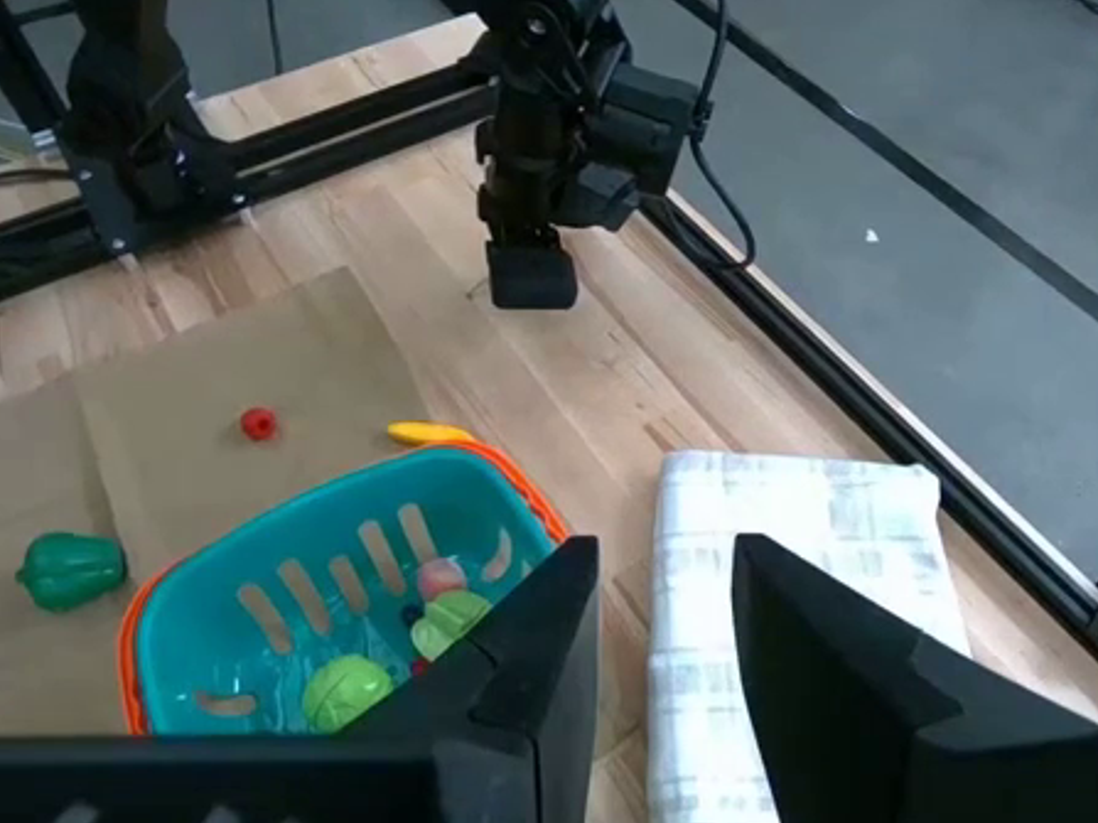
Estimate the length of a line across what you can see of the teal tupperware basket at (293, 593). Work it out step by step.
Physical size ≈ 24.4 cm
Edges: (123, 704), (538, 496)
Size in pixels = √((538 − 123)² + (704 − 496)²) = 464 px
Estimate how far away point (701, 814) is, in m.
0.438
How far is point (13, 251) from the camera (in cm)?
67.8
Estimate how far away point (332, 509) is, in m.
0.472
